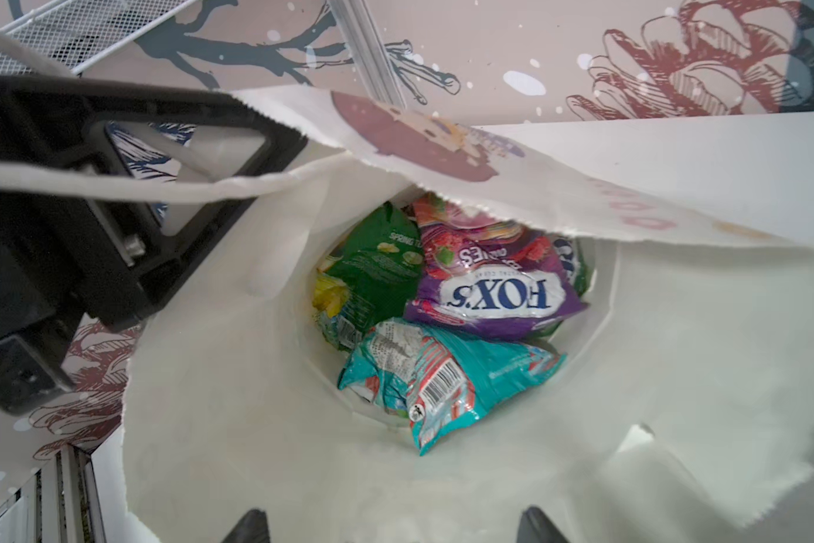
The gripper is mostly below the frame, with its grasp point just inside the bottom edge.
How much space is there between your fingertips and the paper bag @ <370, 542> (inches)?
around 4.5 in
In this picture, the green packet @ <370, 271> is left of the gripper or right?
left
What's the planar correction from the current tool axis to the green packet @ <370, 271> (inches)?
left by 0.8 in / down by 1.3 in
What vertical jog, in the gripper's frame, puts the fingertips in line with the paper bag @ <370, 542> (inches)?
down by 3.7 in
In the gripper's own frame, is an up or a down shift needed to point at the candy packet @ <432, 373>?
down
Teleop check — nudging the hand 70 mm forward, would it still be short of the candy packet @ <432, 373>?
yes
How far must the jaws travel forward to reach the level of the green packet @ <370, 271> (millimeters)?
around 234 mm
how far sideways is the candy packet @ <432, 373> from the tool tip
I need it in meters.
right by 0.026 m
